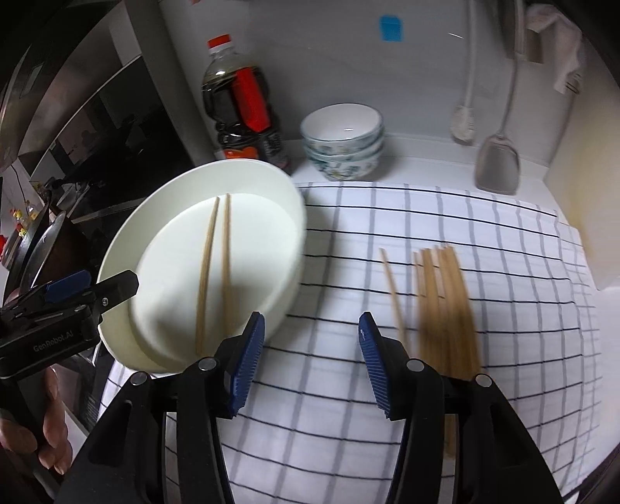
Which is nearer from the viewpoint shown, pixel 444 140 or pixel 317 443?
pixel 317 443

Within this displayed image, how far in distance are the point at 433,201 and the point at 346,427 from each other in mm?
292

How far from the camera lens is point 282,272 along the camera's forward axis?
0.833 ft

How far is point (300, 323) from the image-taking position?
9.60 inches

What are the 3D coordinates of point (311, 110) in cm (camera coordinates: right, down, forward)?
(0.0, -26.2, 34.5)

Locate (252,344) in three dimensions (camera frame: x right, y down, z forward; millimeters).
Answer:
(-24, 33, 92)

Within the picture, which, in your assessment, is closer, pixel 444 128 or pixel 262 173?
pixel 262 173

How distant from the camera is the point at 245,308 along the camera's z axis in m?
0.237

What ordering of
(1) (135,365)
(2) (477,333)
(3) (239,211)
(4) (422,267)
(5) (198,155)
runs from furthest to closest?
(5) (198,155)
(3) (239,211)
(4) (422,267)
(2) (477,333)
(1) (135,365)

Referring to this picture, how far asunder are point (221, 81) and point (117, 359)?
0.342 meters

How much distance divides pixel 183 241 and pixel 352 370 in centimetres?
27.6

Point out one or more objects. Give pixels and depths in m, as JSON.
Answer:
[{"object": "plate", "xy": [279, 201], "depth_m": 0.300}, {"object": "spatula", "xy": [498, 163], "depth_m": 0.258}, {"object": "checked cloth", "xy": [426, 217], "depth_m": 0.286}]

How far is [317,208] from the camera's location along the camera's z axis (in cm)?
32.1

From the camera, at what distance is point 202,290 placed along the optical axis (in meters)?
0.256

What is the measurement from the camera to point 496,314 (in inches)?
8.21

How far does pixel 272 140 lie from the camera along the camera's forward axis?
0.315m

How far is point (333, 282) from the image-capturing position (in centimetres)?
26.4

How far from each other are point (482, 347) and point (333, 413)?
168 millimetres
